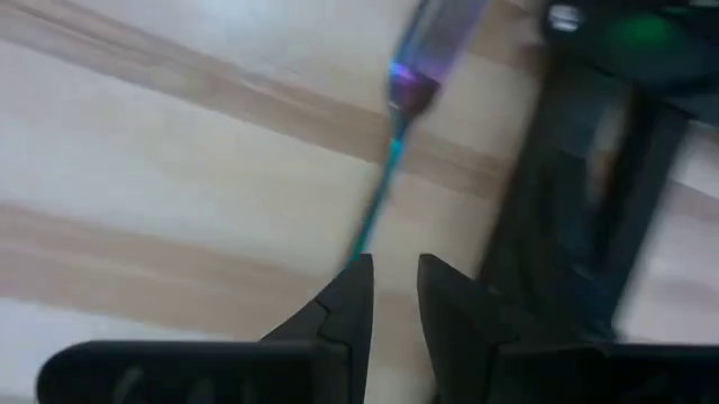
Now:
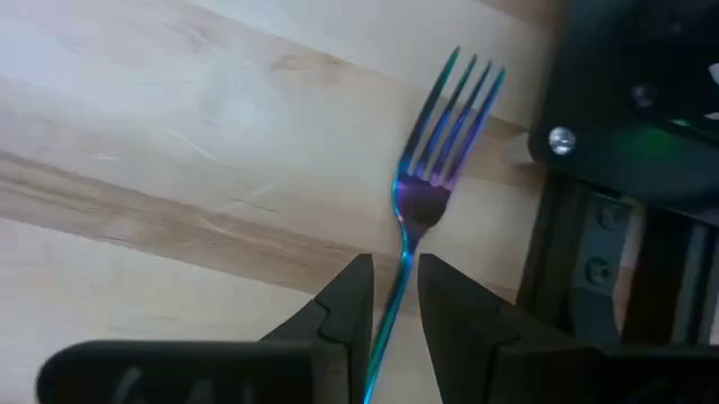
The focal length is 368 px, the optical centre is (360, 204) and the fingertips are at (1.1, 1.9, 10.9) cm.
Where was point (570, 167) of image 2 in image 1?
[569, 44]
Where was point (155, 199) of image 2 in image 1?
[197, 55]
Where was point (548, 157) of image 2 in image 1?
[551, 34]
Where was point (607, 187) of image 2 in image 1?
[599, 66]
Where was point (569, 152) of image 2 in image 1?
[569, 29]
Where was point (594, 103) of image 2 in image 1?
out of view
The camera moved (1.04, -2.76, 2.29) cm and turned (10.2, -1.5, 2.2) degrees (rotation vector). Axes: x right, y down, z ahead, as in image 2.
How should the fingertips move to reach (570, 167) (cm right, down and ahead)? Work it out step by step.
Same point in image 1: (569, 44)
Lens distortion: small
Without the rotation = (569, 44) rotated by (-10.2, 1.5, -2.2) degrees = (564, 108)
Parallax in y = 108 - 167 = -59 px
Pixels from centre = 108 - 204 = -96 px
Depth = (focal length · move down - pixels from centre · move ahead) / parallax = (368 · (-2.76) - (-96) · 2.29) / (-59) = (-1015.68 - (-219.84)) / (-59) = -795.84 / (-59) = 13.5 cm
Right of the camera = (x - centre x) · depth / focal length = (570 - 360) · 13.5 / 368 = 7.7 cm
Down from the camera = (y - centre y) · depth / focal length = (167 - 204) · 13.5 / 368 = -1.4 cm
Offset = (right, down, depth) - fingertips = (7.7, -1.4, 13.5) - (1.1, 1.9, 10.9) = (6.6, -3.3, 2.6) cm
Is that point where the fingertips would close? no
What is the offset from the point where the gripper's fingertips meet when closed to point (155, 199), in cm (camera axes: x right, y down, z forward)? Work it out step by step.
Same point in image 1: (197, 55)
Lens distortion: small
Without the rotation = (197, 55) rotated by (-10.2, 1.5, -2.2) degrees = (212, 134)
Parallax in y = 134 - 199 = -65 px
Pixels from centre = 134 - 204 = -70 px
Depth = (focal length · move down - pixels from centre · move ahead) / parallax = (368 · (-2.76) - (-70) · 2.29) / (-65) = (-1015.68 - (-160.3)) / (-65) = -855.38 / (-65) = 13.2 cm
Right of the camera = (x - centre x) · depth / focal length = (155 - 360) · 13.2 / 368 = -7.4 cm
Down from the camera = (y - centre y) · depth / focal length = (199 - 204) · 13.2 / 368 = -0.2 cm
Offset = (right, down, depth) - fingertips = (-7.4, -0.2, 13.2) - (1.1, 1.9, 10.9) = (-8.5, -2.1, 2.3) cm
Is that point where the fingertips would close? no
